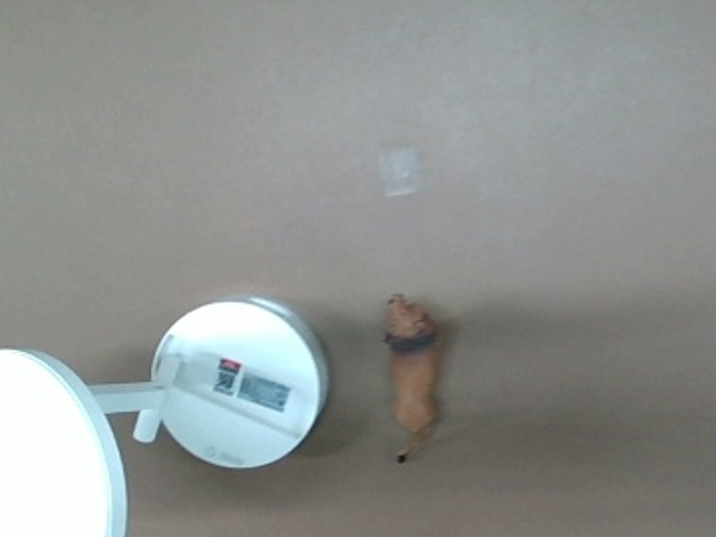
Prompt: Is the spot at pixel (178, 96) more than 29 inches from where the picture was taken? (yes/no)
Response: No.

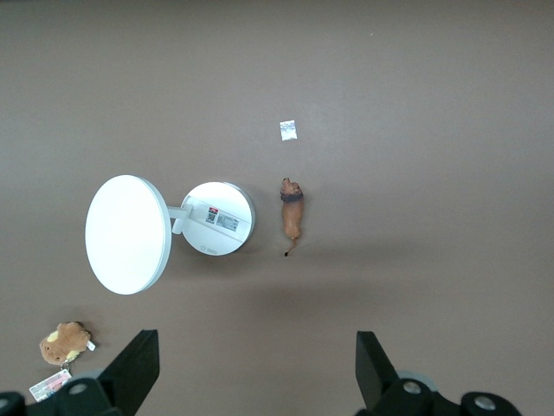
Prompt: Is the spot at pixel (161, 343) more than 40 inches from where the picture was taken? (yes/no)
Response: No.

